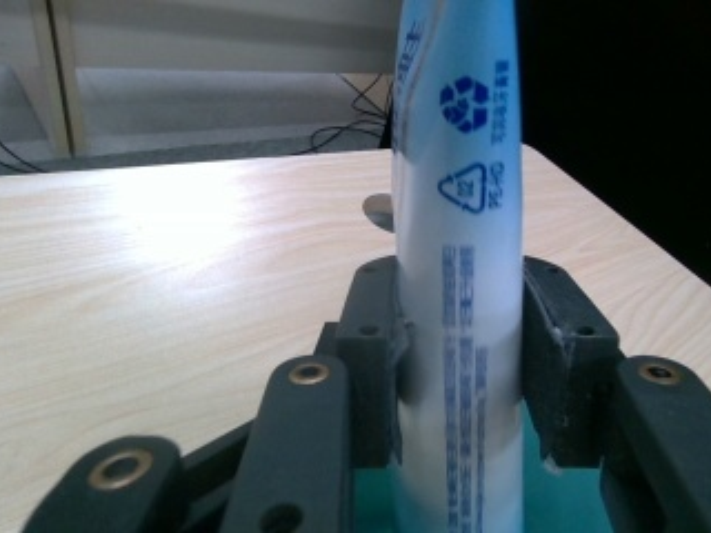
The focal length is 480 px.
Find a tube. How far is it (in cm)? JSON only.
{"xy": [454, 118], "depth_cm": 7.2}
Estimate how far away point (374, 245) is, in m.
0.331
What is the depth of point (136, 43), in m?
1.226
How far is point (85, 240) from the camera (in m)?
0.255
